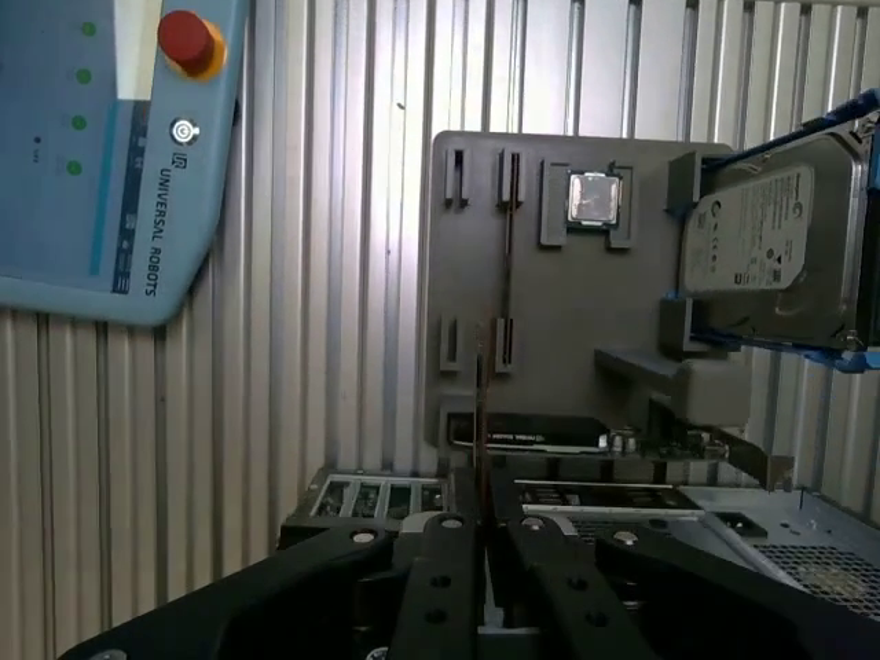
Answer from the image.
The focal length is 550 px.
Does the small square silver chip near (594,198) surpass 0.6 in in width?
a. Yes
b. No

a

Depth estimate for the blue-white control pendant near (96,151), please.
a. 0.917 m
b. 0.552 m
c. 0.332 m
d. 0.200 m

c

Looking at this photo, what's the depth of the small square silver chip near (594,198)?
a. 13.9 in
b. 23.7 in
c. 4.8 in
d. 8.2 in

a

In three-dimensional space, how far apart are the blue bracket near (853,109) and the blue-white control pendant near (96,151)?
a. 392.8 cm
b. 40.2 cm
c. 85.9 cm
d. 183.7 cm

b

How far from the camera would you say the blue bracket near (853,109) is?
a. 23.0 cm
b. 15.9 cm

a

